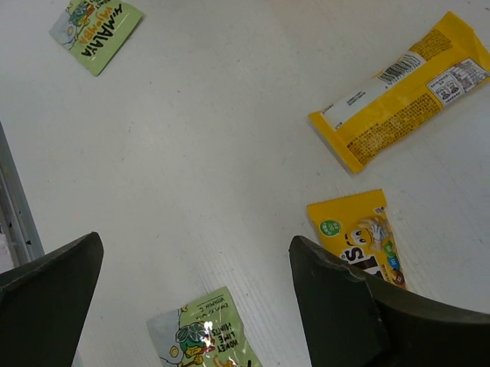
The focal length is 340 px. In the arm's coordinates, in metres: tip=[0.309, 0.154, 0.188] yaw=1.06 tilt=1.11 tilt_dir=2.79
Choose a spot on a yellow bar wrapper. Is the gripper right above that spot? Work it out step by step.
Yellow bar wrapper: pixel (402, 87)
Where the gripper would land: (258, 259)
Offset right in the picture ≈ 0.124 m
Offset up in the picture ≈ 0.136 m
Picture right, in the arm's axes = (cos(yaw), sin(yaw)) = (cos(1.06), sin(1.06)) = (0.489, 0.872)
Picture up, in the arm's axes = (-sin(yaw), cos(yaw)) = (-0.872, 0.489)
Move = offset right × picture right + offset up × picture up = 0.124 × (0.489, 0.872) + 0.136 × (-0.872, 0.489) = (-0.058, 0.175) m
Target = tip + move = (0.309, 0.154) + (-0.058, 0.175) = (0.251, 0.329) m
Length of the move = √((-0.058)² + 0.175²) = 0.184 m
Lined up (within 0.02 m)? 0.184 ≥ 0.02, so no
